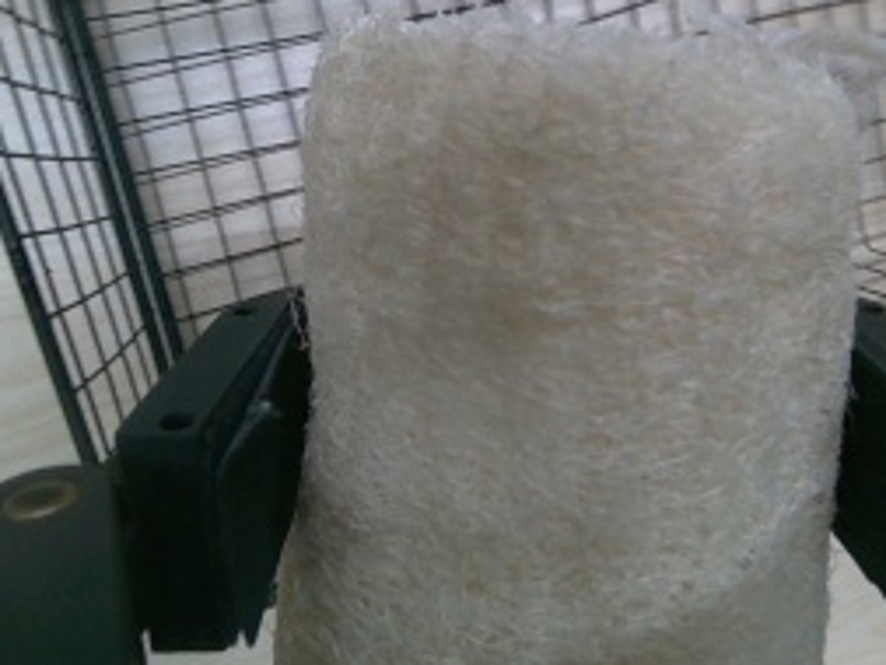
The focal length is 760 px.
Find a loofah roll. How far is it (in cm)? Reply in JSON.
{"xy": [583, 183], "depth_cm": 6.8}
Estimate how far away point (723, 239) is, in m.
0.071
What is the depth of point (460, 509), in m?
0.074
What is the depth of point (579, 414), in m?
0.072
